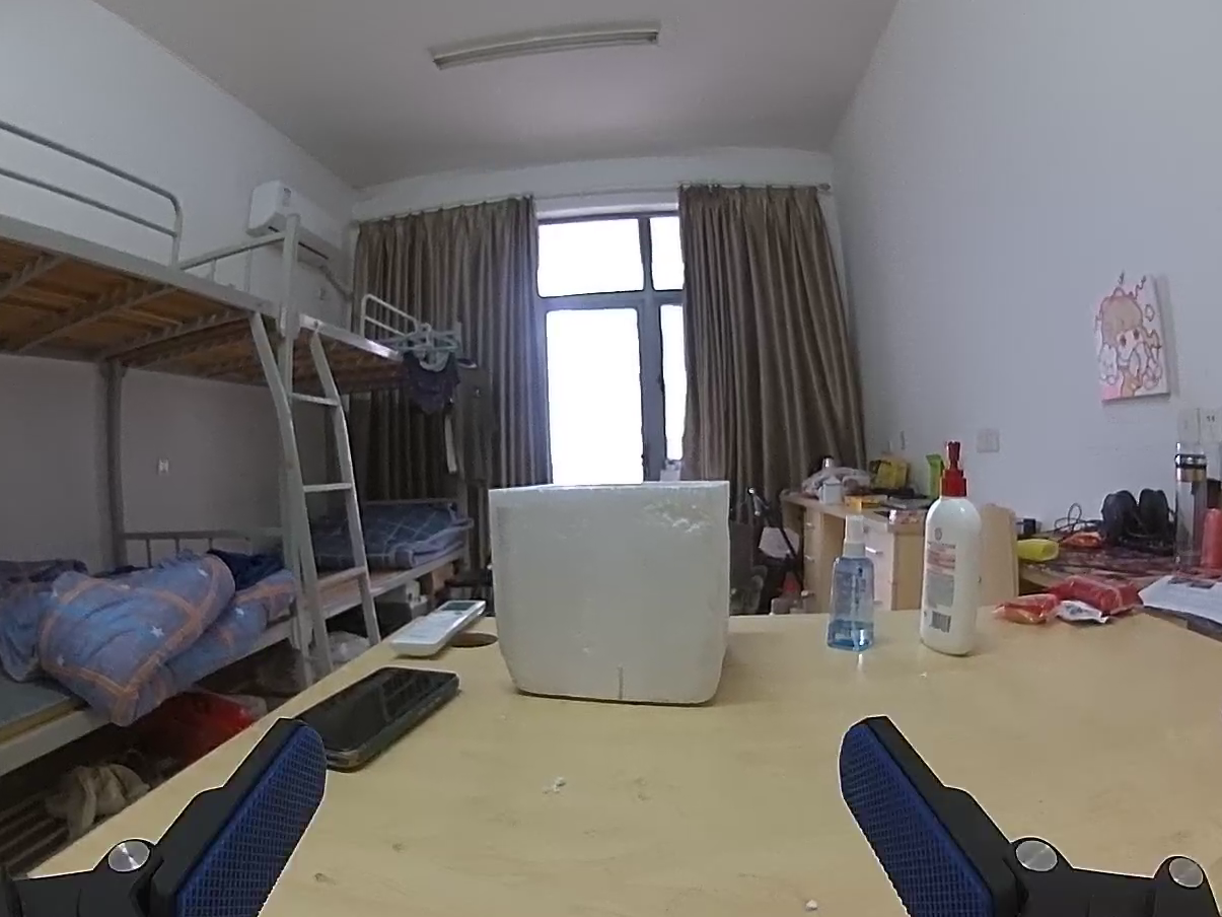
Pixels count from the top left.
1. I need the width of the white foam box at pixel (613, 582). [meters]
0.18 meters
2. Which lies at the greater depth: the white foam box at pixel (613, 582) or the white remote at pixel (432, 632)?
the white remote
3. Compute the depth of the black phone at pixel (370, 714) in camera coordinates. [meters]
0.41 meters
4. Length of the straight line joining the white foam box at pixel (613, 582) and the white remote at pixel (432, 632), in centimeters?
24 centimeters
